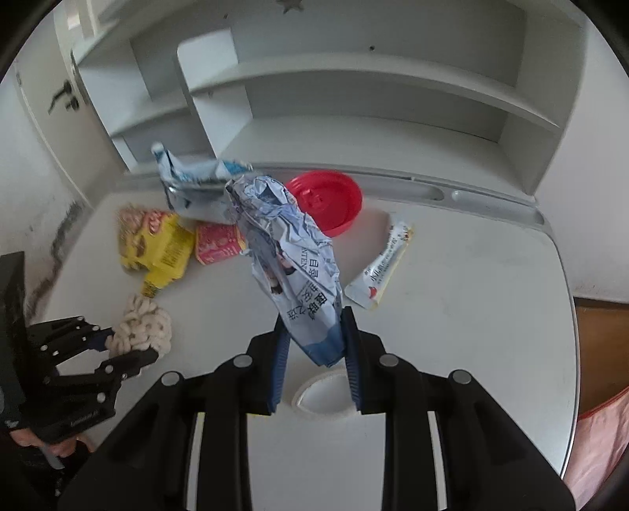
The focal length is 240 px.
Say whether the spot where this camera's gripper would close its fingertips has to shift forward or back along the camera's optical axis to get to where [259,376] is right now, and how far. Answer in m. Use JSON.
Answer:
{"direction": "back", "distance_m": 0.056}

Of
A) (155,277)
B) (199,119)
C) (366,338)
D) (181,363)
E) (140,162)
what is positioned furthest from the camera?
(140,162)

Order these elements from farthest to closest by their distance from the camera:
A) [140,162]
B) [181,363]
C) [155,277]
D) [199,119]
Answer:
[140,162] → [199,119] → [155,277] → [181,363]

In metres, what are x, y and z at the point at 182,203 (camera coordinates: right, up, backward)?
(-0.138, 0.056, -0.217)

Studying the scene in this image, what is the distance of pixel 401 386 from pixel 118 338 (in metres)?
0.209

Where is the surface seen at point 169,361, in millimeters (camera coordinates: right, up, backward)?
(-136, -95, -178)

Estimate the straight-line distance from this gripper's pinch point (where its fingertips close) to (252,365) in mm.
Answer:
58

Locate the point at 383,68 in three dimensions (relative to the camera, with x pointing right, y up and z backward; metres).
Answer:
(0.074, 0.208, -0.199)

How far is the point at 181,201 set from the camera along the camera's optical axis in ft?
0.716

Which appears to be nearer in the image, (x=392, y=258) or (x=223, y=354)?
(x=223, y=354)

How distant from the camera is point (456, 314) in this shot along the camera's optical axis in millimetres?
179

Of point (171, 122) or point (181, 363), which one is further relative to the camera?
point (171, 122)

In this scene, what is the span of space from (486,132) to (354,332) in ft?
1.455

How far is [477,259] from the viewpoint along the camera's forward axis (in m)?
0.204

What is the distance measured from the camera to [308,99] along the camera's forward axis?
14.37 inches

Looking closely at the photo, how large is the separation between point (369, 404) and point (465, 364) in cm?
14.2

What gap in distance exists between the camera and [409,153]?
301mm

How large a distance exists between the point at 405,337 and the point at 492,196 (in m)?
0.225

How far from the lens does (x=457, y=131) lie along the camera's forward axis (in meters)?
0.336

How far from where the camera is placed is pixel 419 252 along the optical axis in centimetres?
21.5

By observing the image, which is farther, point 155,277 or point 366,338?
point 155,277

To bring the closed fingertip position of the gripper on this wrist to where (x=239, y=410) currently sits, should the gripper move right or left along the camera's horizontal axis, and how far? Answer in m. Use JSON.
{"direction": "left", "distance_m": 0.023}

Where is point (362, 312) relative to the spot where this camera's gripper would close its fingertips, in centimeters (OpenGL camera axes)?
(3.6, -0.7, -6.2)

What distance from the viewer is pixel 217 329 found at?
0.193 meters

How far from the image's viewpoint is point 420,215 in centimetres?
24.0

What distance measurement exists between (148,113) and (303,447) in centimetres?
52.1

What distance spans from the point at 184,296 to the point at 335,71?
28.2cm
